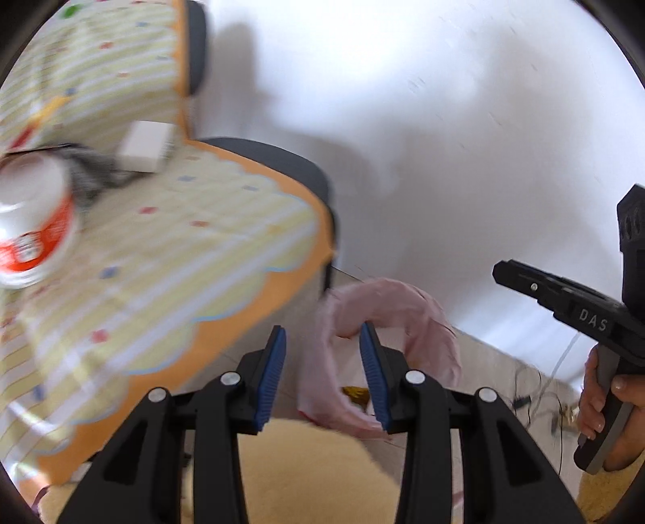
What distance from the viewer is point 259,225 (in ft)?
0.77

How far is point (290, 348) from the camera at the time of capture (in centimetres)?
64.9

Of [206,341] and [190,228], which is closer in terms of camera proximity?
[206,341]

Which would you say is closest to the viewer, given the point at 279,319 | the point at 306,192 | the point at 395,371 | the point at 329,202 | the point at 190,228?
the point at 395,371

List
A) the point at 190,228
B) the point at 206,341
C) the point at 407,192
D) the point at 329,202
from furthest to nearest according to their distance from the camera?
the point at 407,192
the point at 329,202
the point at 190,228
the point at 206,341

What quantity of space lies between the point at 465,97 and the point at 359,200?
1.320 feet

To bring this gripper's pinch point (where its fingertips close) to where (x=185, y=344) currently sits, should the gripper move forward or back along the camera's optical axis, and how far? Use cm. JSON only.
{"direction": "forward", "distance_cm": 4.0}

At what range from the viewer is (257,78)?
1.743ft

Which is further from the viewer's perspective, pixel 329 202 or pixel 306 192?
pixel 329 202

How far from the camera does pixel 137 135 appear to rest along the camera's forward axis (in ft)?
0.84

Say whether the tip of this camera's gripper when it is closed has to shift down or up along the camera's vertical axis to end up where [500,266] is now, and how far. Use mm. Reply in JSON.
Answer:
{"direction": "up", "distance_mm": 39}

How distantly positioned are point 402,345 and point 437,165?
1.386 feet

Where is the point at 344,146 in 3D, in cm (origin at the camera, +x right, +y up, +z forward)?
(5.5, 32.3, 58.2)

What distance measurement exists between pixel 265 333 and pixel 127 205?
0.51m

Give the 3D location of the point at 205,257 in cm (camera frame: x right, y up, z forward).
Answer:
(-10.1, 1.2, 19.7)

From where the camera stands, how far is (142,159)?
0.26 metres

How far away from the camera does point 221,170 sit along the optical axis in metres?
0.30

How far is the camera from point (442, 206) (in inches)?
22.11

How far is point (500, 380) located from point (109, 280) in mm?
1056

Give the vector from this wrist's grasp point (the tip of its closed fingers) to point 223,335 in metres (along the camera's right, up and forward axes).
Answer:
(-0.084, -0.020, 0.065)

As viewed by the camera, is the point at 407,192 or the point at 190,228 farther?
the point at 407,192

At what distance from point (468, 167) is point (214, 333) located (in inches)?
23.23

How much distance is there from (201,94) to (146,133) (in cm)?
55.9

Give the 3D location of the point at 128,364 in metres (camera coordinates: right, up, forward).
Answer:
(-0.149, -0.071, 0.137)

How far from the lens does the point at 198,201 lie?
0.25 meters

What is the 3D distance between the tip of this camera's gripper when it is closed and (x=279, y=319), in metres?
0.60

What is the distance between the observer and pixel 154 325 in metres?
0.16
